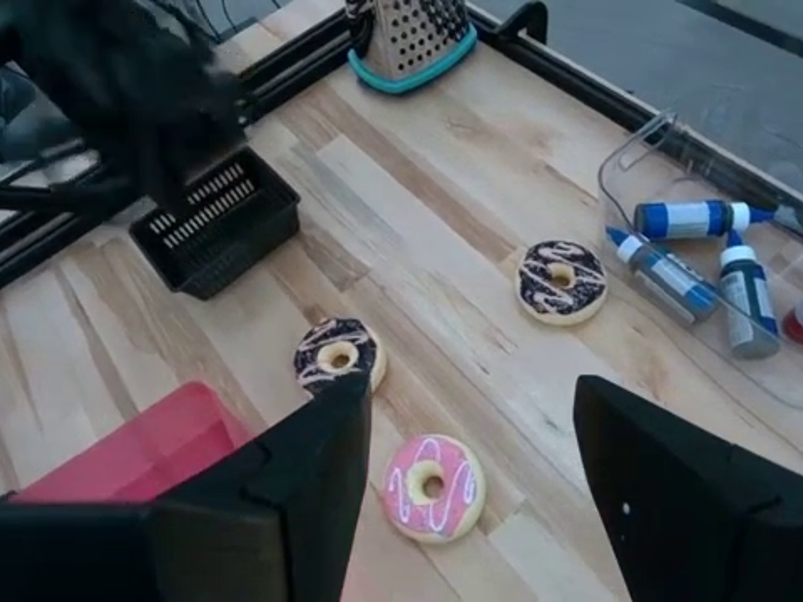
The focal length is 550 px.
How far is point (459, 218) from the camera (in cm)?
57.9
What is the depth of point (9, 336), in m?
0.588
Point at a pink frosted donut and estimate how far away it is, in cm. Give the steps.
Location: (432, 519)
Endpoints: (434, 435), (434, 542)
Size in pixels = 542 − 435 = 107 px
Physical size ≈ 8.0 cm
Depth = focal length × physical size ÷ size in pixels = 550 × 8.0 ÷ 107 = 41.1 cm
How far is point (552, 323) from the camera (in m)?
0.500
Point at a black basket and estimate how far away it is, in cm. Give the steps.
Location: (201, 248)
Endpoints: (158, 271), (282, 180)
Size in pixels = √((282 − 158)² + (271 − 180)²) = 154 px
Physical size ≈ 15.9 cm
Depth = focal length × physical size ÷ size in pixels = 550 × 15.9 ÷ 154 = 56.8 cm
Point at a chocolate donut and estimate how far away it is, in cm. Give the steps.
Location: (562, 286)
Endpoints: (517, 283), (606, 283)
Size in pixels = 606 − 517 = 89 px
Physical size ≈ 7.9 cm
Depth = focal length × physical size ÷ size in pixels = 550 × 7.9 ÷ 89 = 48.8 cm
